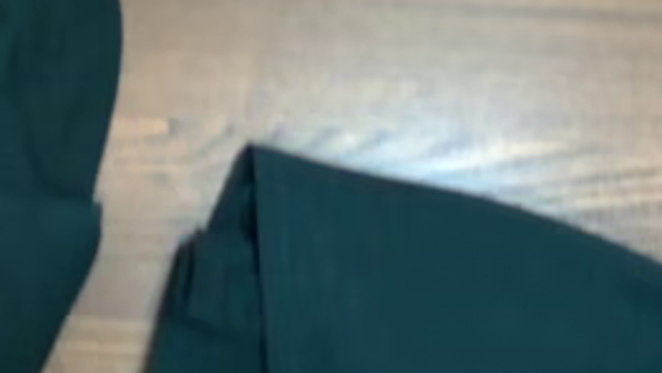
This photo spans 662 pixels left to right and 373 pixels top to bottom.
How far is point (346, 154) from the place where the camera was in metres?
0.507

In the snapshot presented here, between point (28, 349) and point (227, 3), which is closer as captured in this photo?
point (28, 349)

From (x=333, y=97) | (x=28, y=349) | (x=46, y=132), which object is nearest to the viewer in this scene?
(x=28, y=349)

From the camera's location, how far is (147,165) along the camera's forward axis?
488 millimetres

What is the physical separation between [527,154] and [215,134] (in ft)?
0.639

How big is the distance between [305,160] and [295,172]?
1.1 centimetres

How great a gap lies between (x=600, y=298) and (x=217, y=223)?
22.5 centimetres

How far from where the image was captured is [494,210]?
489 millimetres

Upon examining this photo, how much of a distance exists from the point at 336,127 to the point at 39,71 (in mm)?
182

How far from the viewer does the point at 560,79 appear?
1.762 ft

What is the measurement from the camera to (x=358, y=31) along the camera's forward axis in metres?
0.524

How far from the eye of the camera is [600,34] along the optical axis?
0.547m

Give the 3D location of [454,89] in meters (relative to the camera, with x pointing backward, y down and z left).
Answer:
(-0.525, -0.061, -0.076)

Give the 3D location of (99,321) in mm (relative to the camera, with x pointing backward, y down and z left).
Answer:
(-466, 78, 136)

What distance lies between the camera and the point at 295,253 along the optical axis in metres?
0.460

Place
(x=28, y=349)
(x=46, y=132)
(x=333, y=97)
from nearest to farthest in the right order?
(x=28, y=349) < (x=46, y=132) < (x=333, y=97)

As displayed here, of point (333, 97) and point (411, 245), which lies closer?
point (411, 245)

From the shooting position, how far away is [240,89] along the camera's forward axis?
0.506m

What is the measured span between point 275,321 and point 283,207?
0.210 ft

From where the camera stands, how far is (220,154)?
496 millimetres

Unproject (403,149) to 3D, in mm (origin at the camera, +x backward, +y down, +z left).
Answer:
(-513, -22, -44)

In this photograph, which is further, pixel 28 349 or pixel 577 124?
pixel 577 124

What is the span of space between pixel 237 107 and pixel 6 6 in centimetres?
14.9
